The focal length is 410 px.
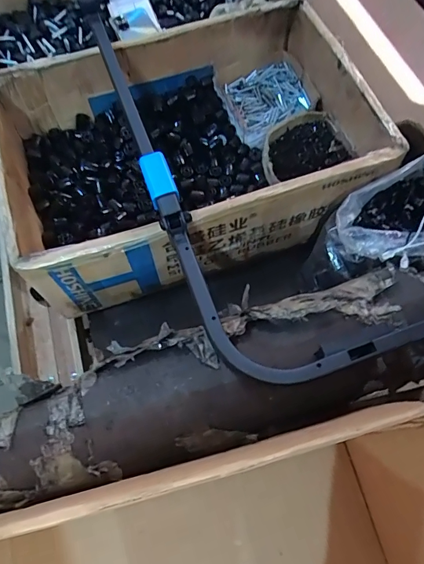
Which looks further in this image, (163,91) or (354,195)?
(163,91)

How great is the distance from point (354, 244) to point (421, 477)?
25.7cm

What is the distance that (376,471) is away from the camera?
1.426 feet

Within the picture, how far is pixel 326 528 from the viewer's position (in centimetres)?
51.4

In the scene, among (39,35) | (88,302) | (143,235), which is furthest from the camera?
(39,35)

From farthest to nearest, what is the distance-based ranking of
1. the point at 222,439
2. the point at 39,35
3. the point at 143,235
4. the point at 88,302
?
the point at 39,35
the point at 88,302
the point at 143,235
the point at 222,439

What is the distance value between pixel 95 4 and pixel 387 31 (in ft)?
3.876

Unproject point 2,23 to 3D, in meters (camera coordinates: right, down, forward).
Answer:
(-0.424, -0.524, 0.823)

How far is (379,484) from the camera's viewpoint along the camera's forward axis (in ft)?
1.437

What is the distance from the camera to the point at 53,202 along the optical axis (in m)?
0.636

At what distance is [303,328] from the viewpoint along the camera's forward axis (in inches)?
16.77

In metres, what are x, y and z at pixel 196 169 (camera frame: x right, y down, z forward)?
(-0.025, -0.186, 0.678)

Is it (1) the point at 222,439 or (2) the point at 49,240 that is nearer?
(1) the point at 222,439

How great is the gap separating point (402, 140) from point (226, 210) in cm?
24.6

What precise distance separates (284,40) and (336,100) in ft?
0.475

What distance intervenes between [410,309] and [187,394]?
24.3 cm

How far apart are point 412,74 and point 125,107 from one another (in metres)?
1.245

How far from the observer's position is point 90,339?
69.4 centimetres

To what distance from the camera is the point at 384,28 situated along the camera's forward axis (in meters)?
1.356

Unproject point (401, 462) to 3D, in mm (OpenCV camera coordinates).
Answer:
(171, 163, 380)

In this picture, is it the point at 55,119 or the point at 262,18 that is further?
the point at 55,119

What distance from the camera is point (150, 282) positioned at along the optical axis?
0.601 metres

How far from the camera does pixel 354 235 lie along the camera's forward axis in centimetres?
49.5
